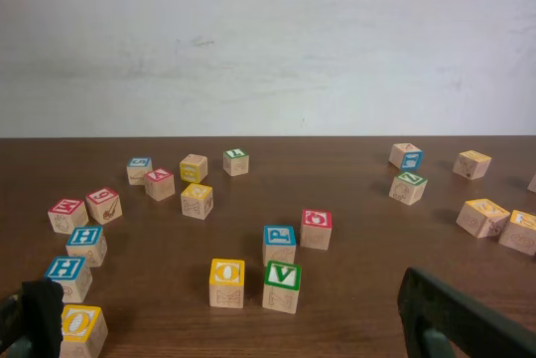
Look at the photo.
To be level with the cube at pixel [227, 268], the gripper must still advance 15 cm.
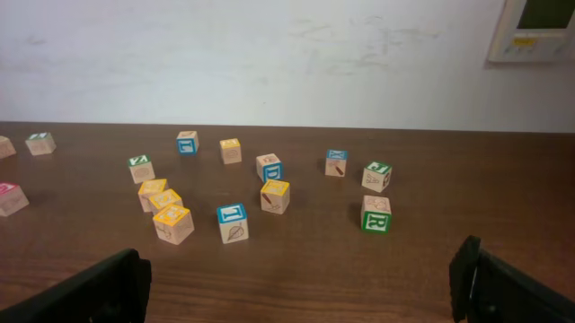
To be level with the cube at pixel [172, 220], the gripper must still advance 20 cm.
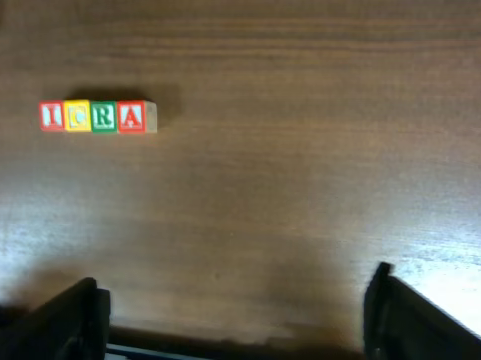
To be level with the green cube at pixel [102, 108], the gripper must still advance 25 cm.
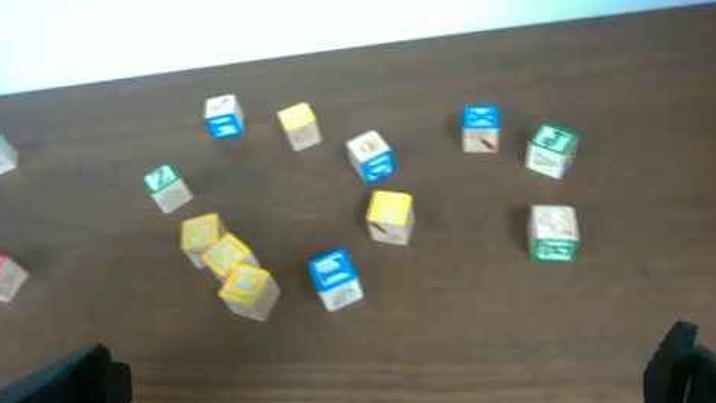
To be level with the cube at pixel [332, 270], the gripper must still advance 25 cm.
